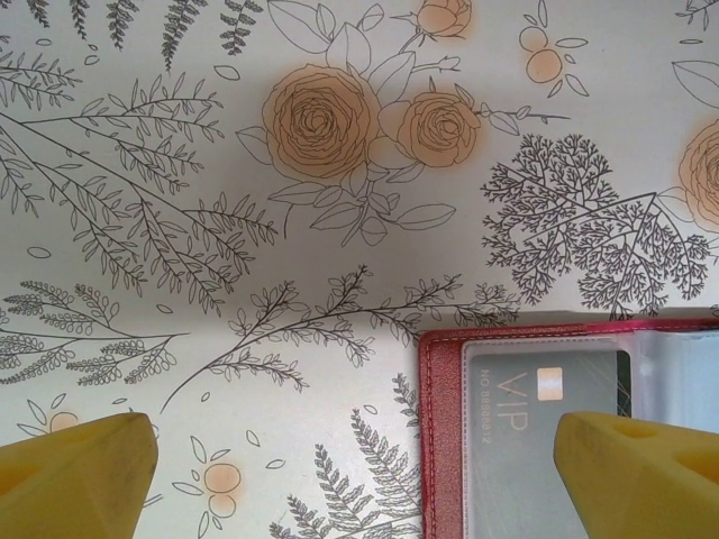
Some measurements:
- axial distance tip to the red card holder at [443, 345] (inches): 2.1
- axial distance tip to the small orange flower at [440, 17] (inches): 4.1
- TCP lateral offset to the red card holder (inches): right: 1.0
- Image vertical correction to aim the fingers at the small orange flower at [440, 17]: up
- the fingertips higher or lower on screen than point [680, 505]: higher
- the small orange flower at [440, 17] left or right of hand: right
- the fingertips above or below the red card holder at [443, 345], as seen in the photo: below
